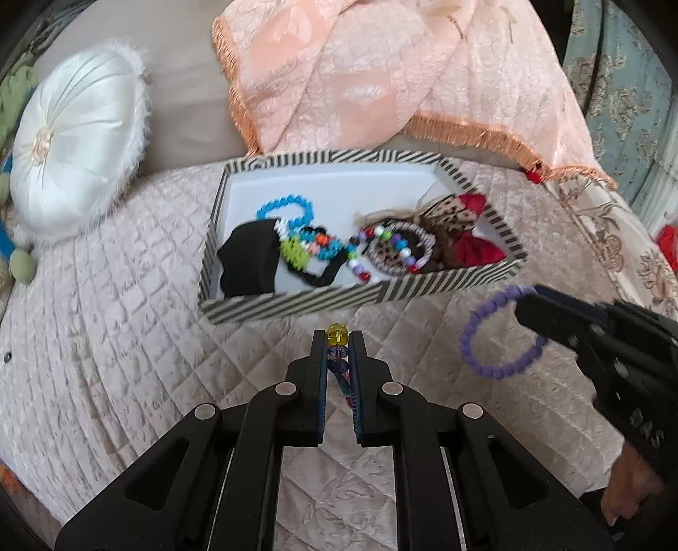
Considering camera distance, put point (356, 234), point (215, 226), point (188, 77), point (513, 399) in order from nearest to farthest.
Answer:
1. point (513, 399)
2. point (215, 226)
3. point (356, 234)
4. point (188, 77)

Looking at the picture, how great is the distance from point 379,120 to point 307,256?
0.959 ft

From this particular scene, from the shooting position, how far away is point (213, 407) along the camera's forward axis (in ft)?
0.23

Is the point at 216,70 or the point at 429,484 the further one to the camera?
the point at 216,70

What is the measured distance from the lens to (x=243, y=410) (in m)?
0.07

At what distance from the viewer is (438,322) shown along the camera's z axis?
222 millimetres

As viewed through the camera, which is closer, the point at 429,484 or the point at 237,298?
the point at 429,484

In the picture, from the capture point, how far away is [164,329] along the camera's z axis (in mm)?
203

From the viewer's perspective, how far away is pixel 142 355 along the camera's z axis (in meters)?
0.18

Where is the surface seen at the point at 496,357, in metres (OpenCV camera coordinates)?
(0.146, 0.073, 0.197)

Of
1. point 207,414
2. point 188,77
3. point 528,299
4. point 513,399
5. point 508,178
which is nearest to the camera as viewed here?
point 207,414

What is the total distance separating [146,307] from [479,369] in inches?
12.69

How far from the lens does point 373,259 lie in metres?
0.25

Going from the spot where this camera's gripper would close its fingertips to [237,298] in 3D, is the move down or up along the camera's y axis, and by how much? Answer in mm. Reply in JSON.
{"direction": "up", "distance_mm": 20}

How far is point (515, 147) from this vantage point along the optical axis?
1.364 ft

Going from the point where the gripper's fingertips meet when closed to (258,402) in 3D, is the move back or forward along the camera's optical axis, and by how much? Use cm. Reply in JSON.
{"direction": "back", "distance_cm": 5.8}

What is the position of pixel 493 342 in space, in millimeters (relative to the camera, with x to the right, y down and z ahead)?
(148, 60, 208)

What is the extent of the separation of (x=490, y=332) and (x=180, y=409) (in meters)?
0.28

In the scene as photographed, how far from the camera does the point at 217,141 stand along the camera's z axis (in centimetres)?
40.9

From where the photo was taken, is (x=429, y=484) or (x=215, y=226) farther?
(x=215, y=226)

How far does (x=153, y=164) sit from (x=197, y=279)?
0.37 metres

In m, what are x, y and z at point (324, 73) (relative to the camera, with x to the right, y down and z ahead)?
(-0.018, -0.330, 0.328)

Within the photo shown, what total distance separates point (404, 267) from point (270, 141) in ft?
1.06

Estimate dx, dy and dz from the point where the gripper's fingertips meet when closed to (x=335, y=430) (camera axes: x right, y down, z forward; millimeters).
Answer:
(0, 72, 30)

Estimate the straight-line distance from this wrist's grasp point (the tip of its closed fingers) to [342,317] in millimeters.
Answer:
92

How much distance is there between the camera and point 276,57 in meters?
0.29

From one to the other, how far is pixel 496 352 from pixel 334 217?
0.742ft
